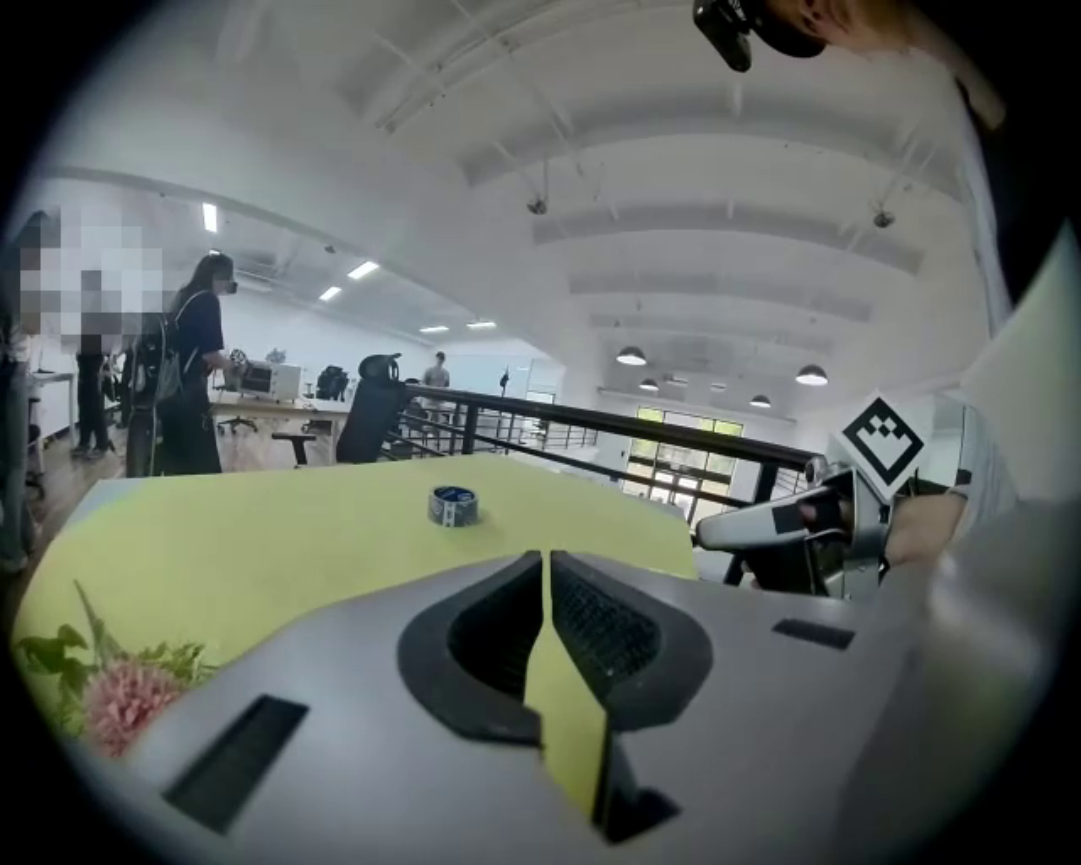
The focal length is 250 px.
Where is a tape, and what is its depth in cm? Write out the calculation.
Pixel: (453, 504)
Opposite edges: (429, 506), (478, 506)
Size in pixels = 478 - 429 = 49 px
Actual size ~ 8.6 cm
Depth = focal length * actual size / size in pixels = 250 * 8.6 / 49 = 43.9 cm
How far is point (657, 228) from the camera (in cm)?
262.5
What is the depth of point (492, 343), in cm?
560.6
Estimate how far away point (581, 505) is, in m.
0.651
